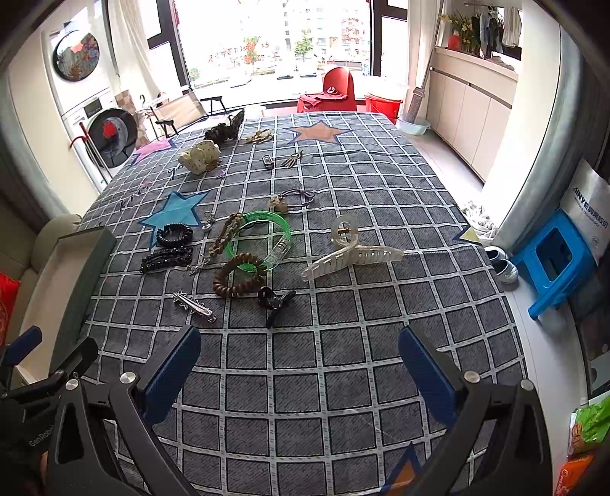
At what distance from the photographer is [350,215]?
0.289 m

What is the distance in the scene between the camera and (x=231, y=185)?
1.143 ft

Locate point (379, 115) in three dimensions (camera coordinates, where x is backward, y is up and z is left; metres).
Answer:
(-0.523, 0.394, -0.222)

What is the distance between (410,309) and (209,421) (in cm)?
21.3

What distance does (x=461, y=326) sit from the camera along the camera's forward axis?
186mm

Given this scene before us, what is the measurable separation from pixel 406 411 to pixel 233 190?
35.4 cm

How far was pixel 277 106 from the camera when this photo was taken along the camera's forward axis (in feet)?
5.892

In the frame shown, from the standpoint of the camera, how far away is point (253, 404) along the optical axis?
6.58 inches

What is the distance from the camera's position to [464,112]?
42.85 inches

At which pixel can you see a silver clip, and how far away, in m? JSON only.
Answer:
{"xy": [195, 303], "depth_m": 0.221}

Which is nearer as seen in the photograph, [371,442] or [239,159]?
[371,442]

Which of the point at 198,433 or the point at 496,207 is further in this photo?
the point at 496,207

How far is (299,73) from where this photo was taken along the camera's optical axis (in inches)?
63.07

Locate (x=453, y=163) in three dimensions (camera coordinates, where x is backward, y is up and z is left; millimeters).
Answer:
(-1335, 715, -1140)

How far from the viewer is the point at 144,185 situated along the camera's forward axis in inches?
15.83

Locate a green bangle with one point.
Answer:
(263,239)

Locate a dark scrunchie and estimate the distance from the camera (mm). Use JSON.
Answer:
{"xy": [225, 130], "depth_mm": 436}

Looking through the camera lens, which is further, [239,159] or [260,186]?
[239,159]

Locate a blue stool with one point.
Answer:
[553, 263]

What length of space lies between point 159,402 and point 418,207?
34.1 centimetres

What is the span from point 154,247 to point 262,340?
0.682 feet

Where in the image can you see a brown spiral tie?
[240, 277]
